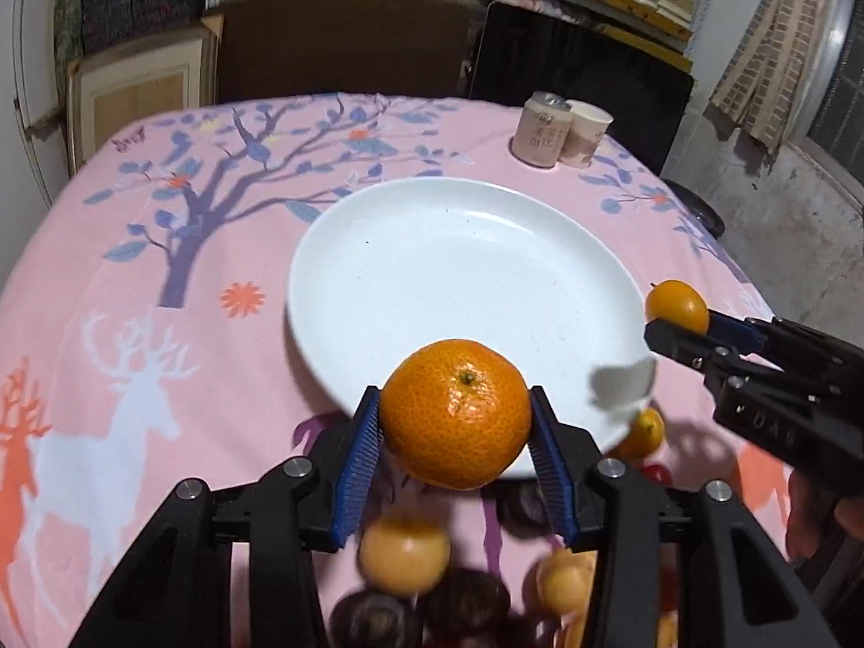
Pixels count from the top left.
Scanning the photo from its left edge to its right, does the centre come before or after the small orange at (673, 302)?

Before

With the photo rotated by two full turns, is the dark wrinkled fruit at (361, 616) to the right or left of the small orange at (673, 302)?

Left

